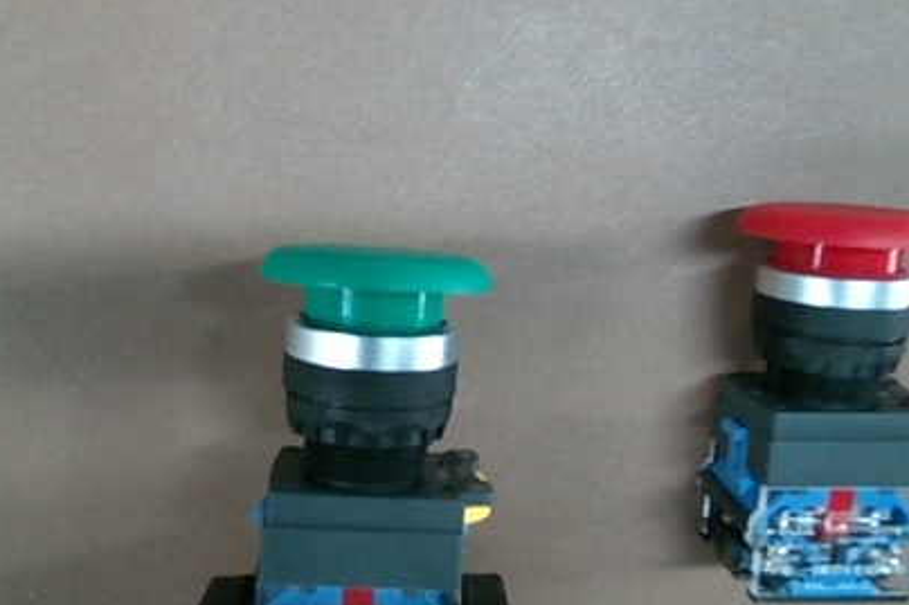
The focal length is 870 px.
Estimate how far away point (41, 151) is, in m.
0.18
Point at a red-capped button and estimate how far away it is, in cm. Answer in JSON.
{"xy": [820, 239], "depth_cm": 15.8}
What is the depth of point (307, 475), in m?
0.14
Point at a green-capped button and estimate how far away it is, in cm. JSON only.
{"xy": [365, 291], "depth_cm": 13.2}
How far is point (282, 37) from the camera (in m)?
0.17
